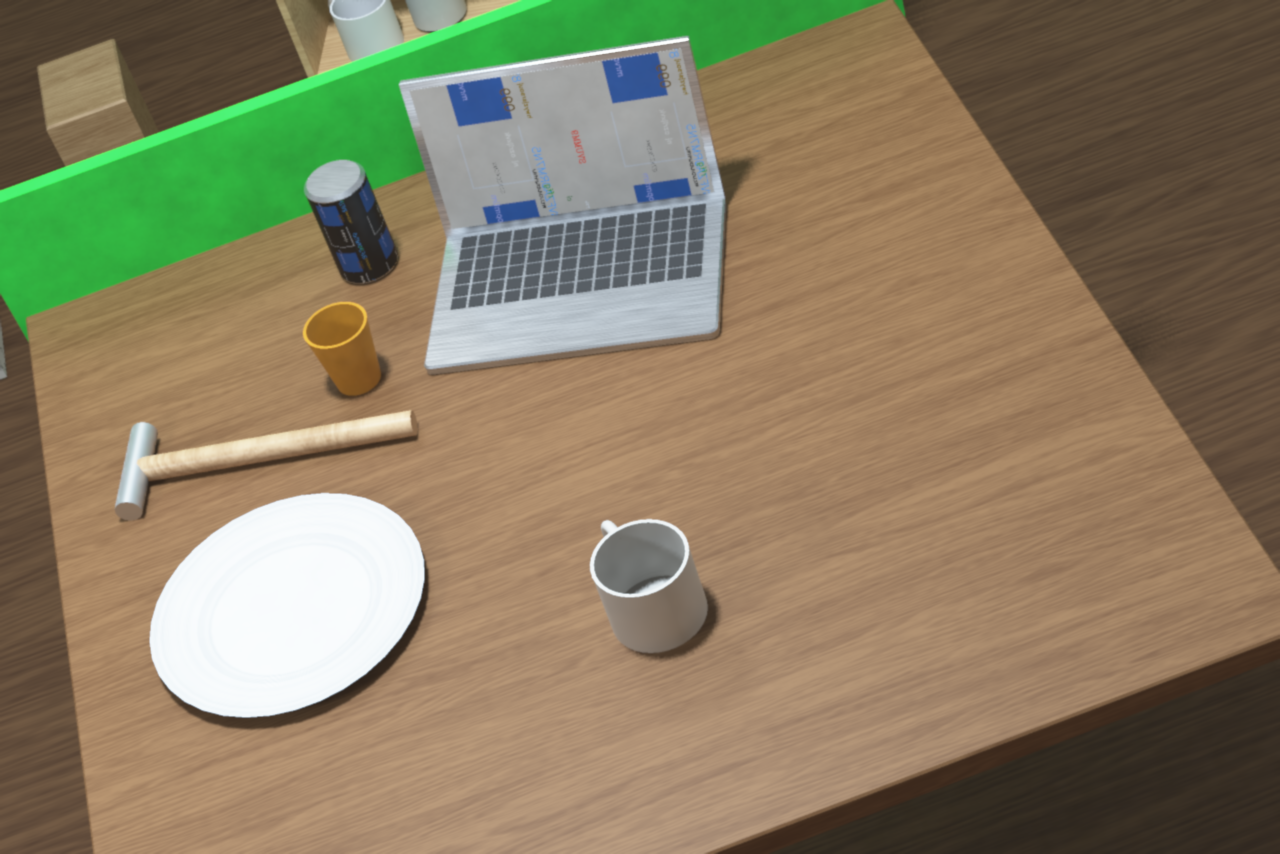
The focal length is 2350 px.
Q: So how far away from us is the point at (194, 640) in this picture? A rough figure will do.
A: 2.2 m
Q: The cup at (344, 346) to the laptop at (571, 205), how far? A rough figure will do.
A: 0.3 m
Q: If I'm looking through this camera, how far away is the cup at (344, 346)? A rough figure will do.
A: 2.3 m
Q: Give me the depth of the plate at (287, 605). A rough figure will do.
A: 2.2 m
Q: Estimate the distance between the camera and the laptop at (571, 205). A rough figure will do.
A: 2.5 m
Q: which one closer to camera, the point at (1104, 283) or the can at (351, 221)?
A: the can at (351, 221)
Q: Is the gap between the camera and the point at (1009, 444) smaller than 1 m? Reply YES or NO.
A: NO
